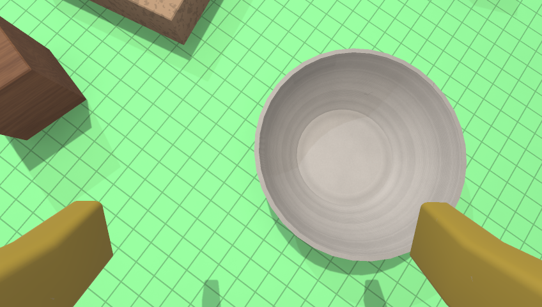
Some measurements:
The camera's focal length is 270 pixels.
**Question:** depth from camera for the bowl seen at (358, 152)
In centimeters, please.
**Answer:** 21.0 centimeters

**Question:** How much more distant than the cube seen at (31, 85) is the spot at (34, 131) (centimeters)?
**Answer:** 3.4 centimeters

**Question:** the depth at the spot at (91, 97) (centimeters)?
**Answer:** 21.2 centimeters

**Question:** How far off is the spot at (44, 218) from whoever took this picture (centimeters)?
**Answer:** 19.8 centimeters

